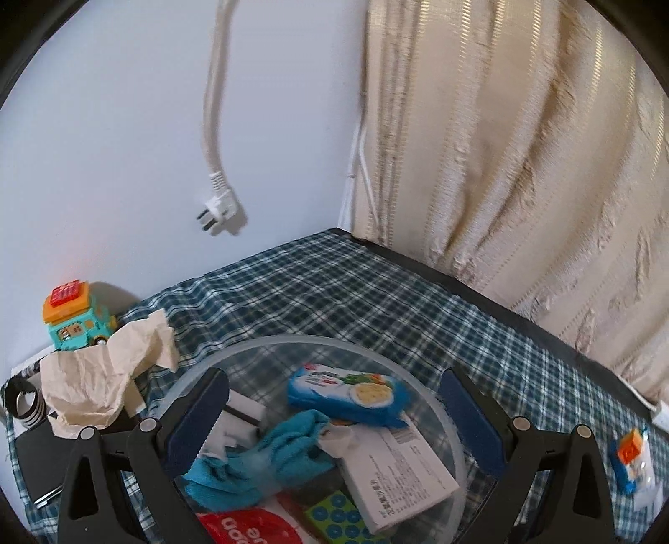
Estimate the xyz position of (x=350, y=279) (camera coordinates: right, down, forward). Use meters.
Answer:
(0.021, -0.021, 0.383)

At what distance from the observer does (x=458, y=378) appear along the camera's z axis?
9.3 cm

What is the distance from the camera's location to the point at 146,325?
18.9cm

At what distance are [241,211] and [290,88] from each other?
0.674 feet

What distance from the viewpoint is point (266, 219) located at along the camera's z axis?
39.4 cm

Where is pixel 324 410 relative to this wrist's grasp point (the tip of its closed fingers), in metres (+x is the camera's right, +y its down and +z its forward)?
(-0.008, 0.050, 0.043)

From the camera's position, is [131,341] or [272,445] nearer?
[272,445]

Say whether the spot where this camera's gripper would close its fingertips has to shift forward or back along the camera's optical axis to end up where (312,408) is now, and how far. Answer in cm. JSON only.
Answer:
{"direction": "forward", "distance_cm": 4.6}

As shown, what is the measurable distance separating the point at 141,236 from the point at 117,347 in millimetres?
136

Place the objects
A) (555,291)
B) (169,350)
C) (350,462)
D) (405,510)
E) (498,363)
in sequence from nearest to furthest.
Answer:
(405,510) < (350,462) < (169,350) < (498,363) < (555,291)

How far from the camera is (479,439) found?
6.7 centimetres

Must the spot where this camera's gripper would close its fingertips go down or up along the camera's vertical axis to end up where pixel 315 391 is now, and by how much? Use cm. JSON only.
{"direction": "down", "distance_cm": 3.7}

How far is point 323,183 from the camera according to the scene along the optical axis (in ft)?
1.493

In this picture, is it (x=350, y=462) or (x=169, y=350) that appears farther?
(x=169, y=350)

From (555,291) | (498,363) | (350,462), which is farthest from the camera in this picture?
(555,291)

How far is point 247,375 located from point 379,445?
13.1cm

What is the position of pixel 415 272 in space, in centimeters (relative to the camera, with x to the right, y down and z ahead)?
(14.0, -3.7, 43.6)

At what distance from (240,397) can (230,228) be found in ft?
0.877

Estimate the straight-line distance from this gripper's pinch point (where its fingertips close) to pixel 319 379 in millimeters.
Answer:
69

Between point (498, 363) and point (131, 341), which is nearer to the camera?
point (131, 341)

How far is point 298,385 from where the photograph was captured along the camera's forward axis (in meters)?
0.185

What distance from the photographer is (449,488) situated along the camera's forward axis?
0.397 feet

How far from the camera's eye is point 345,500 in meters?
0.129

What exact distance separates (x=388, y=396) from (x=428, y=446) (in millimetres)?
51

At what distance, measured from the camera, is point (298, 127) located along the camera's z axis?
342 mm

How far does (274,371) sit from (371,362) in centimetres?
8.9

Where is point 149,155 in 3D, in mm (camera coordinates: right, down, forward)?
(-205, -152, 196)
